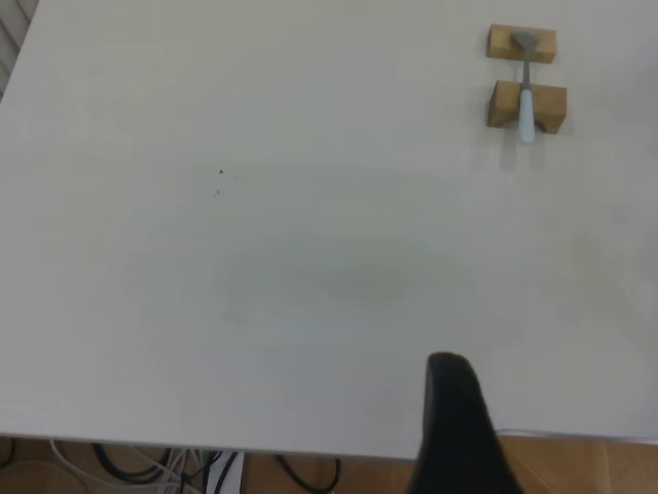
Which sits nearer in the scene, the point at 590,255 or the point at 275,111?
the point at 590,255

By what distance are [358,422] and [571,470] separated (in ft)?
2.958

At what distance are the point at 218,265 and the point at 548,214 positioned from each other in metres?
0.281

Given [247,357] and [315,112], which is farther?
[315,112]

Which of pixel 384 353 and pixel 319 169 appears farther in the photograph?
pixel 319 169

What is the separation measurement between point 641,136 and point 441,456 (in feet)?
1.851

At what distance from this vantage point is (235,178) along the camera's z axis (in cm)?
55.5

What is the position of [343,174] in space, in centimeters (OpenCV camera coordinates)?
(0.7, -7.1, 55.6)

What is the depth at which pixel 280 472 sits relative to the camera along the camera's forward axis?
1.248m

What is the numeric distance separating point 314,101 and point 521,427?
1.108 ft

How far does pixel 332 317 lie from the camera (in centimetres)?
49.8

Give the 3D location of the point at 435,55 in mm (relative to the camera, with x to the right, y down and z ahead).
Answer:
(97, -194, 615)

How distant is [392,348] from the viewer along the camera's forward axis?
0.487m

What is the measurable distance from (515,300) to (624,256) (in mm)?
101

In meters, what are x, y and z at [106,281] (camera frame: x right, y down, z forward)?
(-0.186, 0.022, 0.513)

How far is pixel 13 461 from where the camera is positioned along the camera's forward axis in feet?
4.225

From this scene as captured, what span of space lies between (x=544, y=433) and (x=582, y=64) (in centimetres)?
35.6

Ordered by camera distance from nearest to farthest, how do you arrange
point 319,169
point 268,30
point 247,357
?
point 247,357 → point 319,169 → point 268,30

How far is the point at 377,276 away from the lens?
51.4 cm

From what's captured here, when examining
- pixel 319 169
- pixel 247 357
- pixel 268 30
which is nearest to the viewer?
pixel 247 357

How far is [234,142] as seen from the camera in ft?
1.875

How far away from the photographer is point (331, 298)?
50.5 centimetres

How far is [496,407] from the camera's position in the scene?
468mm
